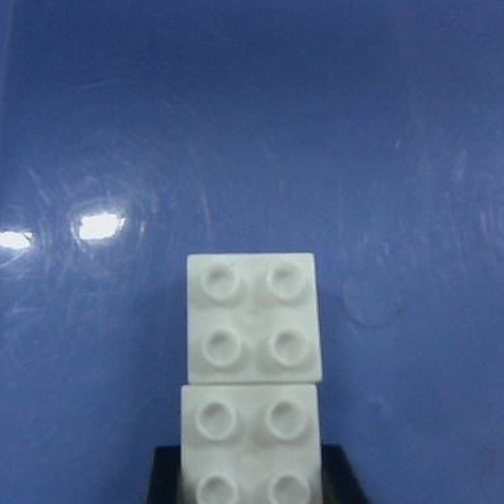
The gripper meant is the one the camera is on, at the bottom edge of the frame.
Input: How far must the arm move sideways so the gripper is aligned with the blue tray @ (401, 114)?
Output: Just about 5 cm right.
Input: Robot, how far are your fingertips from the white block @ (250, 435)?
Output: The fingertips are 3 cm from the white block @ (250, 435).
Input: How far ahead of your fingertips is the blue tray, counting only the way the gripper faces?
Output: It's 4 cm.
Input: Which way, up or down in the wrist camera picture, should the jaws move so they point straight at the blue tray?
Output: Up, in the camera frame.
